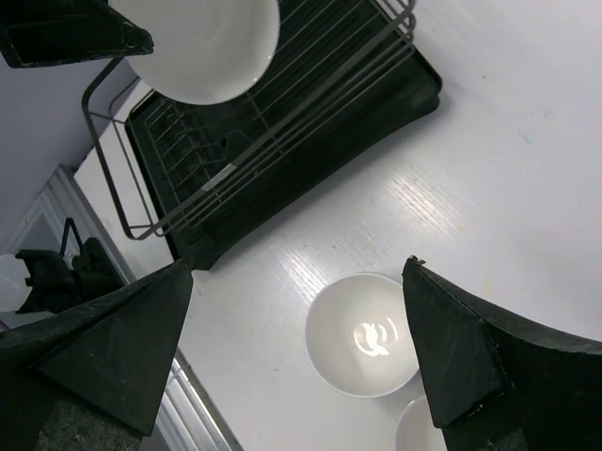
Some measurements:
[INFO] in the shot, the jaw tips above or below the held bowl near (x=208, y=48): below
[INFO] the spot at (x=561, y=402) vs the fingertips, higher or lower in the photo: lower
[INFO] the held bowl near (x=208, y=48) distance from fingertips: 23 cm
